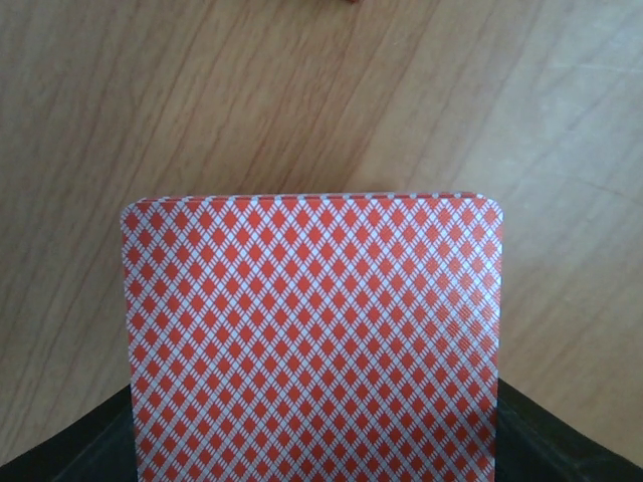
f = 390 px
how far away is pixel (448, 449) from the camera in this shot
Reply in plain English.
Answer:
I'd say 67 mm.
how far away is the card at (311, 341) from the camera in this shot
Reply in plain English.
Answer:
I'd say 64 mm.
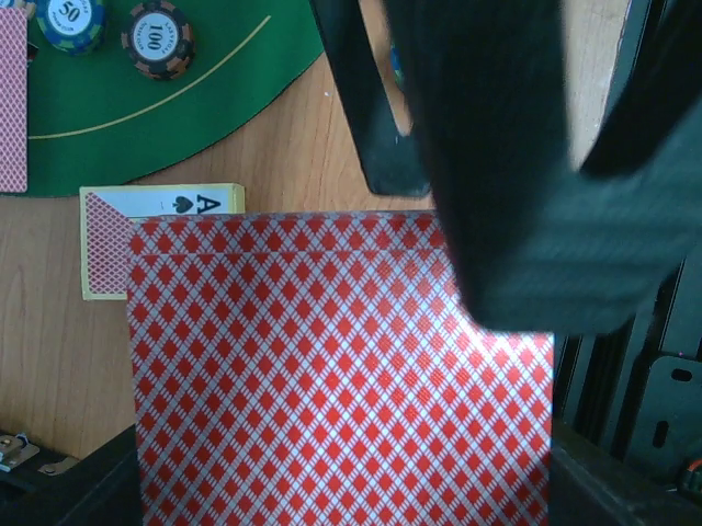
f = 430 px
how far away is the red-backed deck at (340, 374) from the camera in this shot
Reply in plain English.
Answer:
I'd say 63 mm.
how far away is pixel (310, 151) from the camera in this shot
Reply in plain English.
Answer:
I'd say 249 mm.
